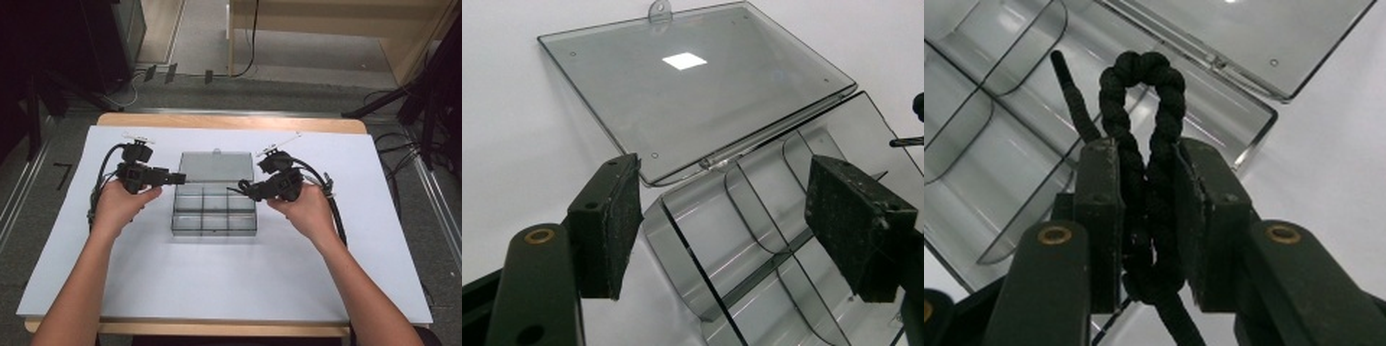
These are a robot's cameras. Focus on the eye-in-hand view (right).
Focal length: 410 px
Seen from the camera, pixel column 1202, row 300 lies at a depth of 7.7 centimeters.
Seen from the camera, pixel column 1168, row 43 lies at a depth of 15.8 centimeters.
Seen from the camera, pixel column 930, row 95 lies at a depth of 21.6 centimeters.
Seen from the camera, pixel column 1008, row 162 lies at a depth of 20.2 centimeters.
